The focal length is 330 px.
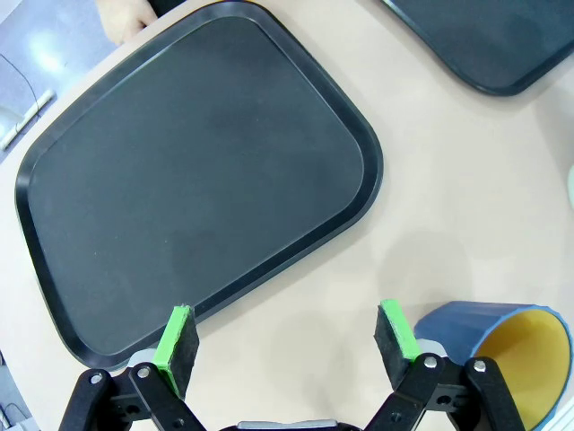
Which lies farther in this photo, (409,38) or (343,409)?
(409,38)

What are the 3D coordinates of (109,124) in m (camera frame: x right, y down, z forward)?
(-0.178, -0.098, 0.285)

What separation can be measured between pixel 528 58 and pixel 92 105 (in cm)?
47.7

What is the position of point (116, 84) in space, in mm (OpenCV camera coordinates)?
(-179, -144, 289)

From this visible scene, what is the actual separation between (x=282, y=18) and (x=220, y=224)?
21.3 centimetres

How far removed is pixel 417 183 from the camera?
0.822 feet

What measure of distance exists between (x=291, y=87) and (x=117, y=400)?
0.858 ft

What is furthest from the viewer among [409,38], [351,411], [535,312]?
[409,38]

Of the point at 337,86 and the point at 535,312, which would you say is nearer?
the point at 535,312

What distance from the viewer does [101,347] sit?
25.8 cm

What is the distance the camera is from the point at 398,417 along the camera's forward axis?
0.069 m

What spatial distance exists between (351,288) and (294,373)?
3.28 inches

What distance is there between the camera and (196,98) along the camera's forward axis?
277 millimetres

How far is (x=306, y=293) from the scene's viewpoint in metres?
0.250

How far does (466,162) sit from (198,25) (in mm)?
293

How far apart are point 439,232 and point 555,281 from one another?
0.139 meters

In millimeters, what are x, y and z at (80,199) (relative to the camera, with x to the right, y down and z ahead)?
(-205, -21, 278)

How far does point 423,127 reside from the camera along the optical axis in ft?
0.837

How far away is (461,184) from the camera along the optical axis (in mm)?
246

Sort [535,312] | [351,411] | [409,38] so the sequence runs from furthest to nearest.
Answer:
[409,38] → [351,411] → [535,312]

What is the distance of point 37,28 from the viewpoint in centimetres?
145.1

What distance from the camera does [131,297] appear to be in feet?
0.854

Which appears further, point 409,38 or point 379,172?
point 409,38
